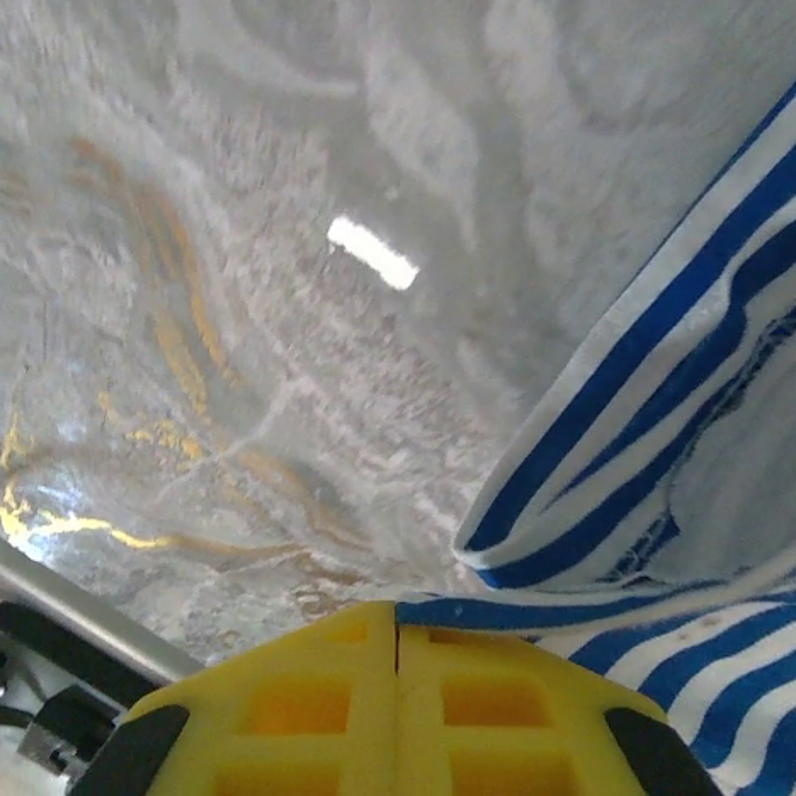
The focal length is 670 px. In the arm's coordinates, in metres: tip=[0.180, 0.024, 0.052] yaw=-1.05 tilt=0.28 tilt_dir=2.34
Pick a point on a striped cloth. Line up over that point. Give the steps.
Striped cloth: pixel (701, 514)
Spot straight below the gripper: (455, 465)
Offset right in the picture ≈ 0.044 m
Offset up in the picture ≈ 0.002 m
Picture right, in the arm's axes = (cos(yaw), sin(yaw)) = (cos(-1.05), sin(-1.05)) = (0.498, -0.867)
Picture up, in the arm's axes = (-sin(yaw), cos(yaw)) = (0.867, 0.498)
Move = offset right × picture right + offset up × picture up = 0.044 × (0.498, -0.867) + 0.002 × (0.867, 0.498) = (0.024, -0.037) m
Target = tip + move = (0.180, 0.024) + (0.024, -0.037) = (0.204, -0.013) m
Distance to move = √(0.024² + (-0.037)²) = 0.044 m
Lined up already (within 0.02 m)? 0.044 ≥ 0.02, so no
